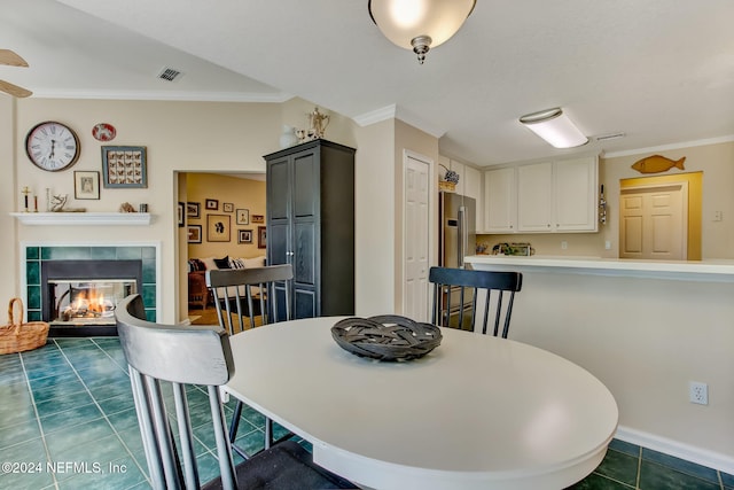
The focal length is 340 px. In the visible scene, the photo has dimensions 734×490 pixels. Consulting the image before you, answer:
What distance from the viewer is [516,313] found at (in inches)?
89.9

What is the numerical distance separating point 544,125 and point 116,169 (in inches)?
180

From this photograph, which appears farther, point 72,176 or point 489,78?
point 72,176

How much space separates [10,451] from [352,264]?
2436mm

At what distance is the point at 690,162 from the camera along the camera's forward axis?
389cm

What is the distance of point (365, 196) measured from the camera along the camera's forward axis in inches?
125

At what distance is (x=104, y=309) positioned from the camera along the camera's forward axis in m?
4.04

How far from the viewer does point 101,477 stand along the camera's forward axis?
1.62 m

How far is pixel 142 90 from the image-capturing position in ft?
12.7

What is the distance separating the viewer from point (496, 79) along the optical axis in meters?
2.37

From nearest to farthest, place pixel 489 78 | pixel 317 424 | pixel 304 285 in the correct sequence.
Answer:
pixel 317 424
pixel 489 78
pixel 304 285

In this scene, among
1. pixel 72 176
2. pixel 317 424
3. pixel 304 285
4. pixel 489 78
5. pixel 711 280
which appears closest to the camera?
pixel 317 424

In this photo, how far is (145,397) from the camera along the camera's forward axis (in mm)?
655

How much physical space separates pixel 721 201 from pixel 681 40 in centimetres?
293

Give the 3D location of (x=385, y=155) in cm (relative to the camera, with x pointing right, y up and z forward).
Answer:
(17, 79, 301)

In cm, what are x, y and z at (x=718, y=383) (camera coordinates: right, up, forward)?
(172, -68, 166)

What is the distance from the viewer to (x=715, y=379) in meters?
1.67

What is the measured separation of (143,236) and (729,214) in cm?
657

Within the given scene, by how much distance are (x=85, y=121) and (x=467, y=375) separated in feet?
16.1

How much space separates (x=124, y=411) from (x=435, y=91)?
3094mm

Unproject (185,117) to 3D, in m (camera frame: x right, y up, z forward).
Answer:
(-2.13, 1.49, 3.99)

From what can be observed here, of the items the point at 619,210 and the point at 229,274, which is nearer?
the point at 229,274

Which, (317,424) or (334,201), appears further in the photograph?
(334,201)
